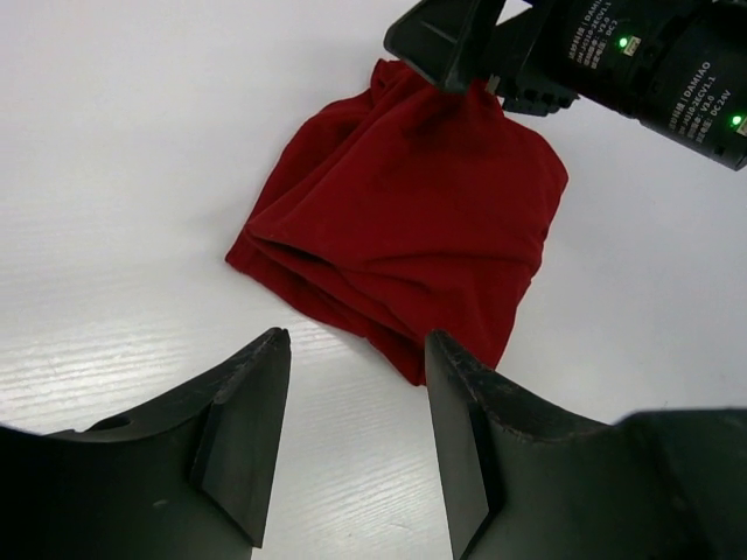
With the gripper as reference, the cloth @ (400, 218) sits to the right.
Along where the gripper points, the separation between its tips and the cloth is 5 inches.
